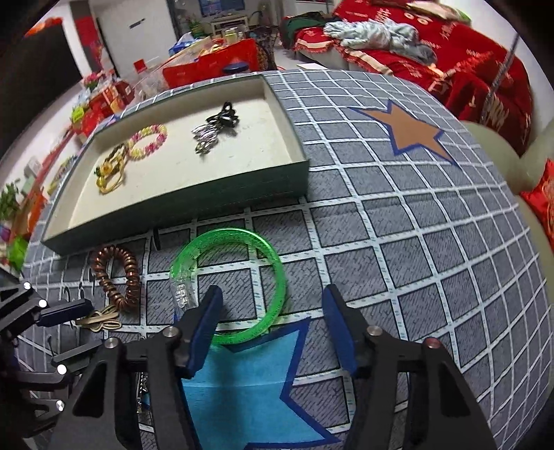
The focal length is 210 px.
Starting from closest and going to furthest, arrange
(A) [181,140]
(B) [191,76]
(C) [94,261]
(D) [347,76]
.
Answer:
(C) [94,261] → (A) [181,140] → (D) [347,76] → (B) [191,76]

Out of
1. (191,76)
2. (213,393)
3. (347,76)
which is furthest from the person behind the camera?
(191,76)

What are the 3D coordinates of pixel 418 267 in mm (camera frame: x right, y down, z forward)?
(106, 22, 127)

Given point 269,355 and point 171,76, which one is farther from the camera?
point 171,76

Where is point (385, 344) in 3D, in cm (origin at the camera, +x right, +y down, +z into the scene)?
(4.5, 4.2, 6.7)

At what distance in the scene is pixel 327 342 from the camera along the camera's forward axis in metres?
0.112

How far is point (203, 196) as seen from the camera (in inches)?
5.59

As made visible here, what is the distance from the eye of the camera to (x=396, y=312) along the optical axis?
11.4 centimetres

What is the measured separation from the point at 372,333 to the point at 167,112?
13.40 inches

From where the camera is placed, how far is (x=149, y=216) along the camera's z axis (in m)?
0.146

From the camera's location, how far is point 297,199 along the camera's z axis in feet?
0.534

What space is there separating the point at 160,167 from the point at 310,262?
0.180m

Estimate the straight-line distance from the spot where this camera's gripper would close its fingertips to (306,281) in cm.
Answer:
2.3

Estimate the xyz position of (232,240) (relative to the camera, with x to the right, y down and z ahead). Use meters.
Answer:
(-0.027, 0.003, 0.146)

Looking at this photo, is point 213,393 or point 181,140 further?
point 181,140

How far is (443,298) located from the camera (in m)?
0.113

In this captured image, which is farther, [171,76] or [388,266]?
[171,76]

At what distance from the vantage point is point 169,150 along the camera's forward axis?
209 millimetres

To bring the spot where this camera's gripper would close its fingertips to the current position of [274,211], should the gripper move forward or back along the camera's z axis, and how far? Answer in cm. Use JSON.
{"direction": "forward", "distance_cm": 2.9}

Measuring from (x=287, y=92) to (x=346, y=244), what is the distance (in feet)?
0.829

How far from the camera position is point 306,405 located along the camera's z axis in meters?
0.093

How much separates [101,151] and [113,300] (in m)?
0.277

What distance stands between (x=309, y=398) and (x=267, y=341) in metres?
0.045

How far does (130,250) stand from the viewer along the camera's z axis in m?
0.153

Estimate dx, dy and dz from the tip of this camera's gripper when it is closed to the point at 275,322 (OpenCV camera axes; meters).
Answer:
(0.001, 0.015, -0.009)

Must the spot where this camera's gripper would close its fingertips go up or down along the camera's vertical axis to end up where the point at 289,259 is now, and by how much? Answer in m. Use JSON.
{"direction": "up", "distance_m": 0.022}

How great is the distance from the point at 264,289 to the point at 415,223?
12.9cm
